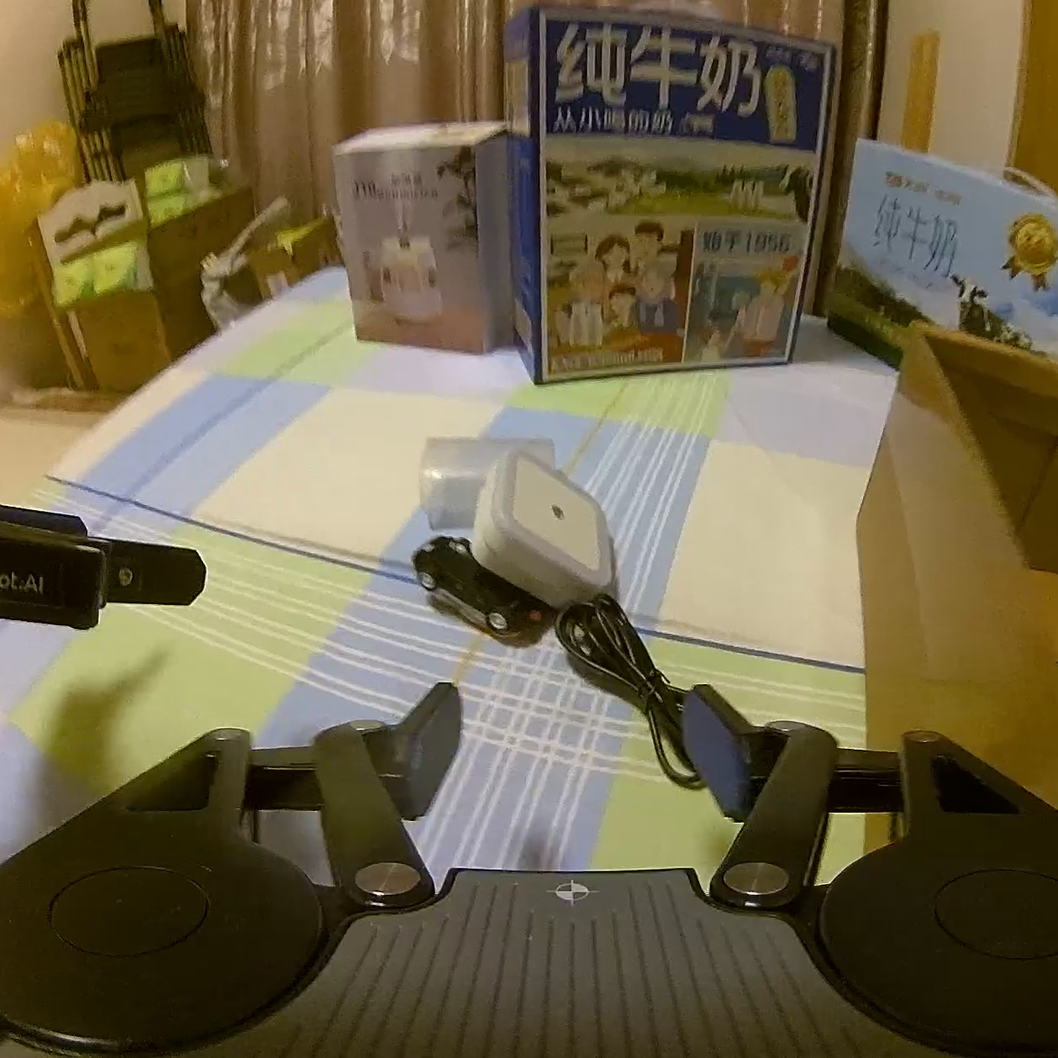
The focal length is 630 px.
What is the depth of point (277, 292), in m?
0.987
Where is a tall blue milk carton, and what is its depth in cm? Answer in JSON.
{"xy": [674, 192], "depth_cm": 37.4}
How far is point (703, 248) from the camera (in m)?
0.407
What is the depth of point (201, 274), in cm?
101.1
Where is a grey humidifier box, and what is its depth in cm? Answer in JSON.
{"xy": [413, 234], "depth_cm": 43.4}
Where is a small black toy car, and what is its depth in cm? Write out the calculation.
Pixel: (481, 592)
Edge pixels: (420, 548), (538, 641)
Size in pixels = sqrt((538 - 420)^2 + (641 - 548)^2) = 150 px
True size: about 6.9 cm
Distance = focal length * true size / size in pixels = 630 * 6.9 / 150 = 29.0 cm
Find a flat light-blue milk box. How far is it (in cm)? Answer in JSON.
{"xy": [992, 250], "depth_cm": 36.1}
